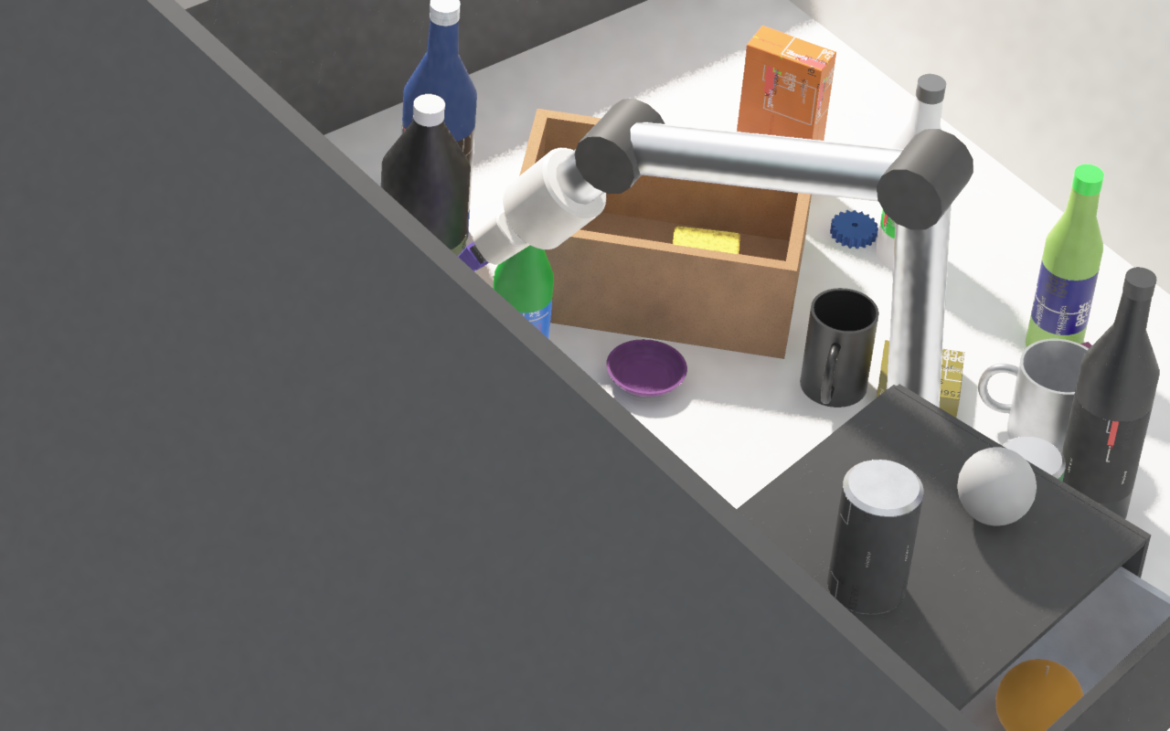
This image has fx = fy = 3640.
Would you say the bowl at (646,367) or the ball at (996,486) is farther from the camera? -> bowl
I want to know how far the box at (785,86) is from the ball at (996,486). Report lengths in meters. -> 0.91
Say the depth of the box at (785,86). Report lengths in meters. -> 3.87
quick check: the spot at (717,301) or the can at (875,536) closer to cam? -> can at (875,536)
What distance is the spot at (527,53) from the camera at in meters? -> 4.12
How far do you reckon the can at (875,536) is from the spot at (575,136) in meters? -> 1.01
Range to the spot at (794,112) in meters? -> 3.88
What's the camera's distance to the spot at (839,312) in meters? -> 3.71
